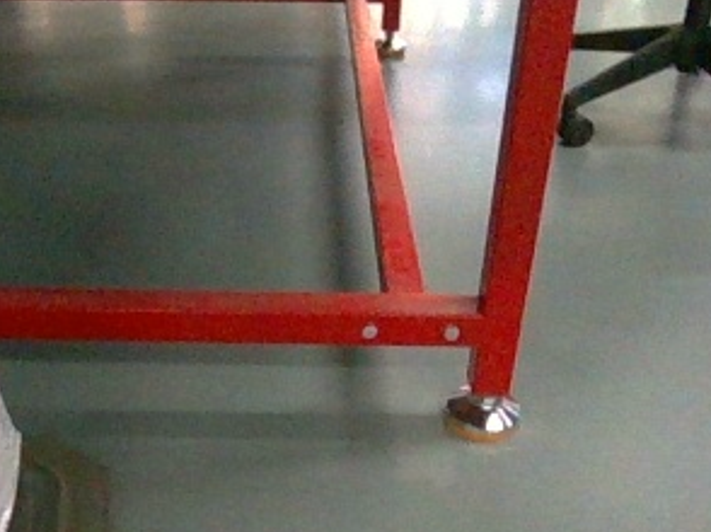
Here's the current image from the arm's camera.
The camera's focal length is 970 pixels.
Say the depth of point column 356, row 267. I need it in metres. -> 1.337 m.
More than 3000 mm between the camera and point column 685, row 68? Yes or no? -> No.
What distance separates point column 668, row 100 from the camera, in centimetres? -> 200.7 cm.
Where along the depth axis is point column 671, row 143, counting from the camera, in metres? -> 1.800 m.
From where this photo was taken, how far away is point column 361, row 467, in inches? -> 38.3 in.
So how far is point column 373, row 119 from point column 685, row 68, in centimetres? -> 74.4 cm.
